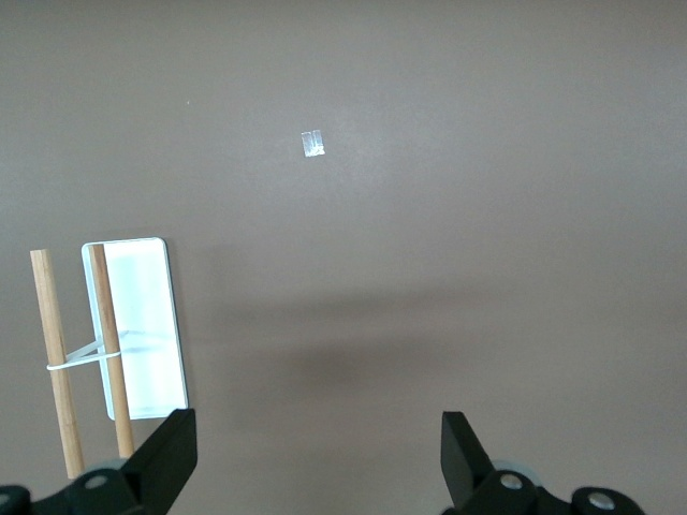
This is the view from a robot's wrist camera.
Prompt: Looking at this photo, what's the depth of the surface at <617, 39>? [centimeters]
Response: 50.3

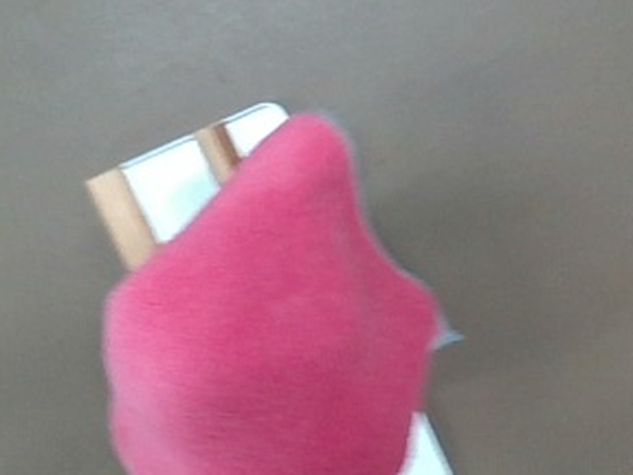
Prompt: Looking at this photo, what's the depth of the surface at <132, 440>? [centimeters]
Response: 34.7

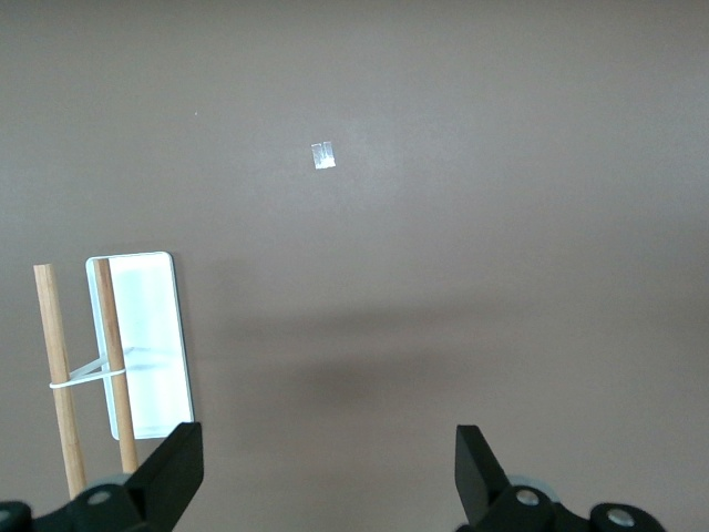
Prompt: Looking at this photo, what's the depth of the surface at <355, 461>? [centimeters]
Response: 57.1

